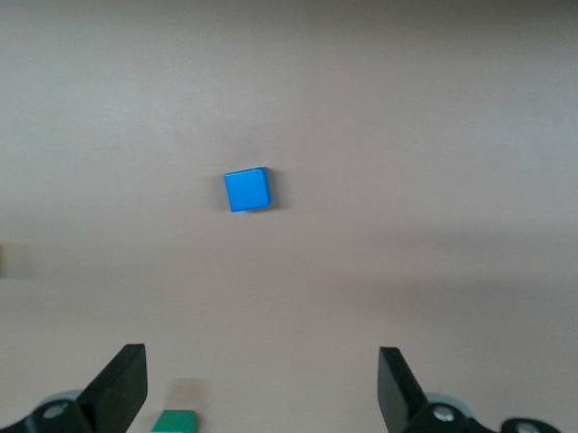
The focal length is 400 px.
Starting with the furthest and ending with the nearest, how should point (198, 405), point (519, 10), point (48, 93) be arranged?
point (198, 405) → point (48, 93) → point (519, 10)

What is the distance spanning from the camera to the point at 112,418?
123 millimetres

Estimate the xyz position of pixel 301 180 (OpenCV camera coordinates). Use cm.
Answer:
(1.7, -5.0, 54.3)

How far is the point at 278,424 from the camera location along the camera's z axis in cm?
59.9

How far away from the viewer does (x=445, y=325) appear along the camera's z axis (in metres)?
0.561

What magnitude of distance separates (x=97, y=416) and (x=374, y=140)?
0.476 metres

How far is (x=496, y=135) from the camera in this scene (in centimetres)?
51.9

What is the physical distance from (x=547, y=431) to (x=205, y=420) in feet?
1.983

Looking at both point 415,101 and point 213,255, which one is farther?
point 213,255

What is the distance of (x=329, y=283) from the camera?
56.2cm

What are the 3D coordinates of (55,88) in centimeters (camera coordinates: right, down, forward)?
(-32.3, -17.7, 54.3)

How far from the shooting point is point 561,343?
1.820 feet

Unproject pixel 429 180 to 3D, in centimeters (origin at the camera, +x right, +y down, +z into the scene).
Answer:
(19.0, -4.9, 53.3)

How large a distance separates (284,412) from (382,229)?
313mm

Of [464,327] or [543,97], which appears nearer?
[543,97]

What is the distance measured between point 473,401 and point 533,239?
25.2 cm

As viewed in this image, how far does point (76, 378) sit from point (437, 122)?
25.62 inches

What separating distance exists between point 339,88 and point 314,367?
398mm

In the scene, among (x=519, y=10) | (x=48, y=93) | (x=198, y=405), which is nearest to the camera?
(x=519, y=10)

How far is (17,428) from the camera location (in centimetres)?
10.8

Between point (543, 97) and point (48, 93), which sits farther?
point (48, 93)

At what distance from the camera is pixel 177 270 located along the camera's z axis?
572 millimetres

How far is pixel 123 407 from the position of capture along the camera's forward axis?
0.430 ft
